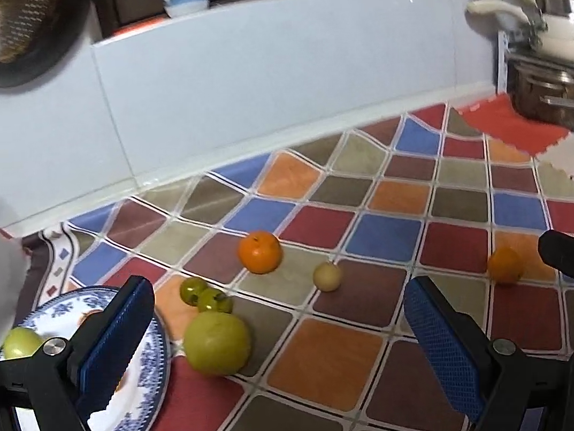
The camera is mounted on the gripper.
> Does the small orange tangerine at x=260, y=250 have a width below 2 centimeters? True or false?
False.
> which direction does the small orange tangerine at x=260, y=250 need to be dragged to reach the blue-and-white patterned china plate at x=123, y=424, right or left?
left
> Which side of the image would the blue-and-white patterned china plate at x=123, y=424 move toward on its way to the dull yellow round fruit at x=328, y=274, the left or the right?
right
